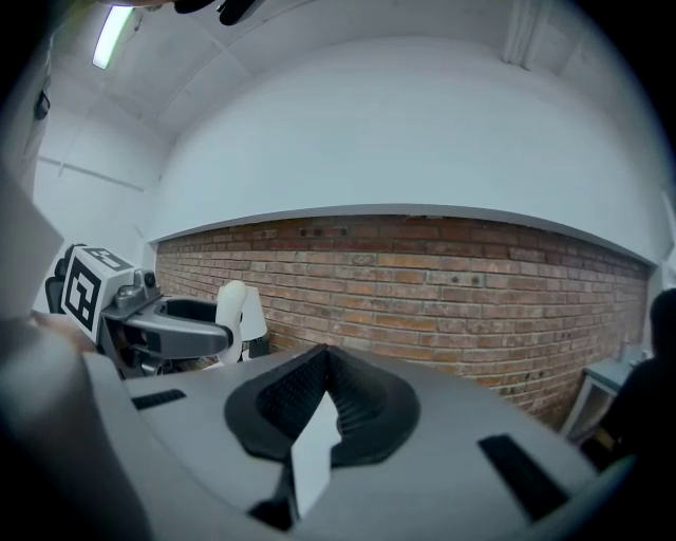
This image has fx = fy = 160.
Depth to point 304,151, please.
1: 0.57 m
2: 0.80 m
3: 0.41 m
1
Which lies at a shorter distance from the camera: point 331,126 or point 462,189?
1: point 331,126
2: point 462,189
2
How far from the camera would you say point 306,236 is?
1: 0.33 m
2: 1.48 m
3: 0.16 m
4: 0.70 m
4
